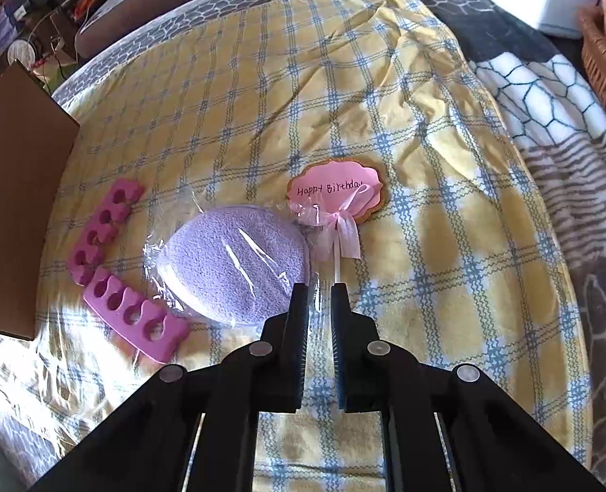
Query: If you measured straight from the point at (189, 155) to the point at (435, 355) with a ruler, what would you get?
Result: around 216 mm
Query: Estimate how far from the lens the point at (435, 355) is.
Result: around 126 mm
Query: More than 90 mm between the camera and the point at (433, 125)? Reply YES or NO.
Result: YES
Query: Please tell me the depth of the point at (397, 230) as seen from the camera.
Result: around 151 mm
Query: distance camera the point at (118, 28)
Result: around 673 mm
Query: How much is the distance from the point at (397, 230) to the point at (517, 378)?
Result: around 106 mm
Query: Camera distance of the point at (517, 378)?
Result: around 106 mm
